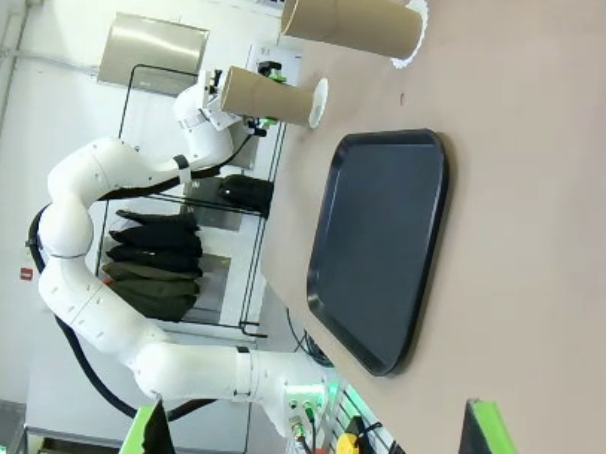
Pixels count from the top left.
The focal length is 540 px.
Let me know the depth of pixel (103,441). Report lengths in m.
4.203 meters

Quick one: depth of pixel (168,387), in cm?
93.4 centimeters

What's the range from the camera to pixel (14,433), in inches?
173.2 inches

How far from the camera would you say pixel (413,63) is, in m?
0.629 meters

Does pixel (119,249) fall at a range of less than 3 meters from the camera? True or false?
False

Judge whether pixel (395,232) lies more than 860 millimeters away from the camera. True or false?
False

